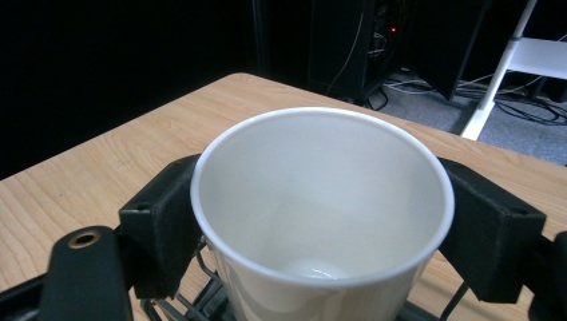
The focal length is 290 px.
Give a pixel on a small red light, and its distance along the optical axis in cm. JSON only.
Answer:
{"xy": [393, 30], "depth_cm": 178.2}

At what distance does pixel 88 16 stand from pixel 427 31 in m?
1.651

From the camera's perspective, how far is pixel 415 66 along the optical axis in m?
1.816

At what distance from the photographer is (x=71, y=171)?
12.75 inches

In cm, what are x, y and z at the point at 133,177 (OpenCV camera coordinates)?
(-16.3, 1.8, 31.4)

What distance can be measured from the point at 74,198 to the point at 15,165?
2.302 feet

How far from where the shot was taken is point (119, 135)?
379 millimetres

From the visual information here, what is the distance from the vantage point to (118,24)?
2.862 ft

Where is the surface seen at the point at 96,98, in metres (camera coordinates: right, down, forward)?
(-0.574, -0.191, 0.891)

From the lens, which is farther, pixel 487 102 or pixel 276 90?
pixel 487 102

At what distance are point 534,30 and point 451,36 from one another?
0.571 metres

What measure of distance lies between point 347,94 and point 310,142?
4.850 feet

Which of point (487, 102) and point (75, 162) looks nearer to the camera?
point (75, 162)

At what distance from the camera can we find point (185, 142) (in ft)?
1.191

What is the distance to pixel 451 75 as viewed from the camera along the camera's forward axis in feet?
4.673

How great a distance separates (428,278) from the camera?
213 millimetres

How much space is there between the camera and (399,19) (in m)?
1.769

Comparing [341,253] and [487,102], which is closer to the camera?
[341,253]
